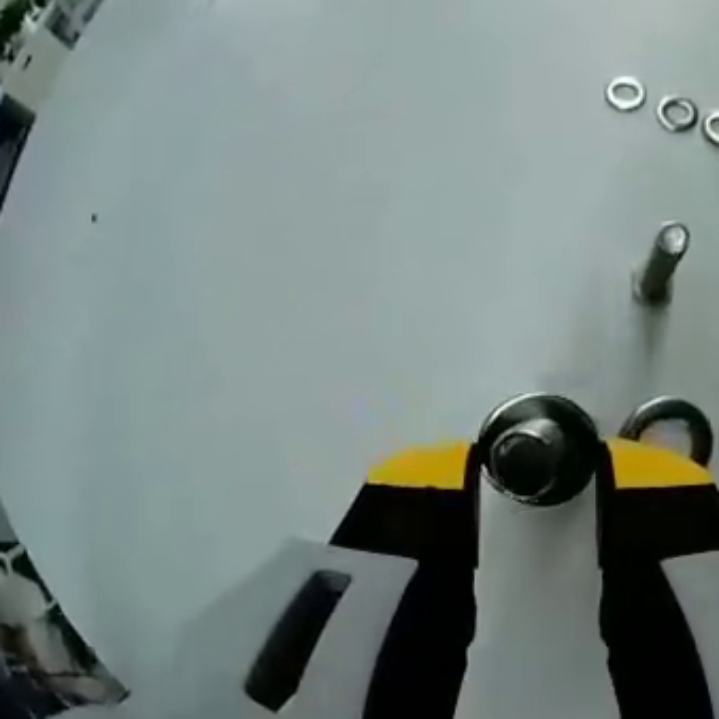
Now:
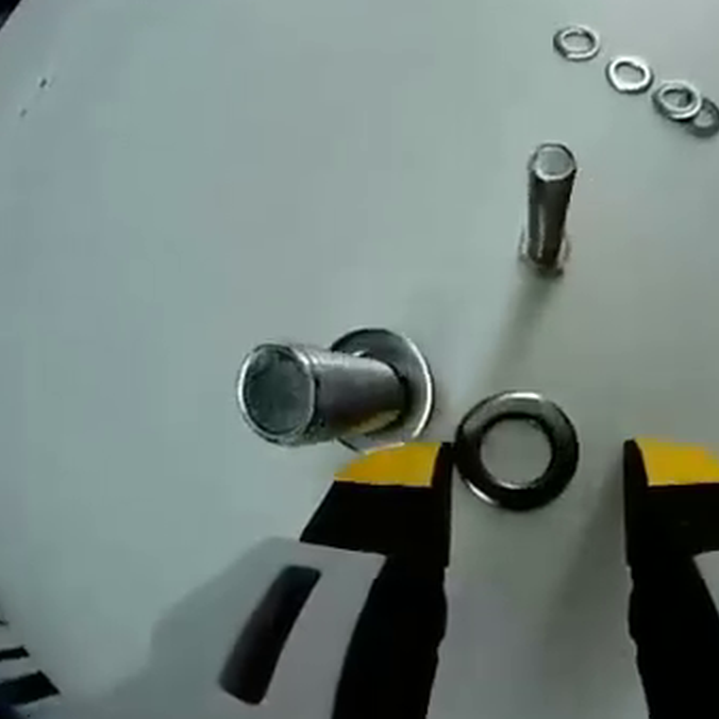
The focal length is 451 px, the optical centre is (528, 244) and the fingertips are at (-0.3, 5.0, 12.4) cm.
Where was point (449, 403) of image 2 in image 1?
[605, 422]
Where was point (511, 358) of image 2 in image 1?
[645, 377]
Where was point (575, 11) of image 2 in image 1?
[611, 61]
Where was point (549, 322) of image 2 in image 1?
[670, 344]
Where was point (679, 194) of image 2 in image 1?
out of view
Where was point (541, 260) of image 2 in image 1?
[651, 297]
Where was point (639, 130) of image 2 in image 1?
[695, 163]
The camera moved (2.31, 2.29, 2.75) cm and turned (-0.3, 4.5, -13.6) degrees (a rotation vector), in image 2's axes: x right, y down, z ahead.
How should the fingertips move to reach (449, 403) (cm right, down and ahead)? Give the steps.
Match in image 1: (605, 422)
Lens distortion: too large to triangulate
Depth by eye ≈ 13.0 cm
Right of the camera ≈ -2.4 cm
Down from the camera ≈ 4.8 cm
From the fingertips = (right, down, depth) - fingertips = (-2.4, 4.8, 13.0) - (-0.3, 5.0, 12.4) = (-2.1, -0.2, 0.6) cm
Between the fingers? maybe
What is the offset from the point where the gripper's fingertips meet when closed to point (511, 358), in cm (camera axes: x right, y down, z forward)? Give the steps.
Match in image 1: (645, 377)
Lens distortion: small
Corrected for the turn = (645, 377) rotated by (0.3, -4.5, 13.6) degrees = (575, 392)
Parallax in x = 575 - 511 = 64 px
Pixels from centre = 575 - 528 = 47 px
Depth = (focal length × move right - pixels from centre × move ahead) / parallax = (451 × 2.31 - 47 × 2.75) / 64 = (1041.81 - 129.25) / 64 = 912.56 / 64 = 14.3 cm
Right of the camera = (x - centre x) × depth / focal length = (511 - 528) × 14.3 / 451 = -0.5 cm
Down from the camera = (y - centre y) × depth / focal length = (358 - 244) × 14.3 / 451 = 3.6 cm
From the fingertips = (right, down, depth) - fingertips = (-0.5, 3.6, 14.3) - (-0.3, 5.0, 12.4) = (-0.2, -1.4, 1.9) cm
Between the fingers? no
